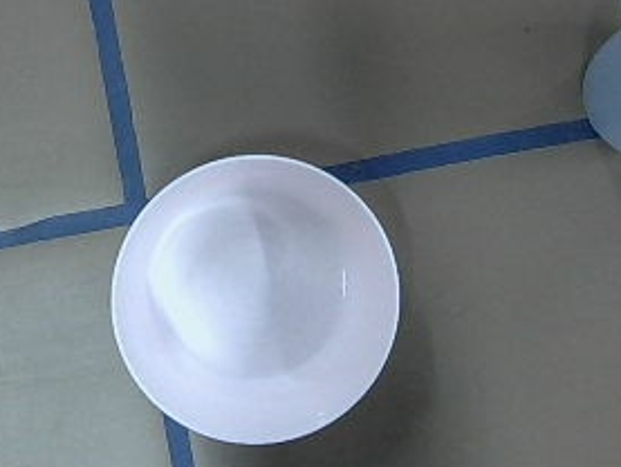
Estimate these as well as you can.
**Question:** Give me the depth of the pink bowl seen at (254,301). Report lengths in centimetres. Number only.
**Answer:** 47.5

**Question:** distance from camera to point (196,169)? Report lengths in centimetres. Number only.
**Answer:** 44.8

**Question:** Estimate how far from the lens point (306,203) is. Report lengths in centimetres. Number only.
**Answer:** 46.6

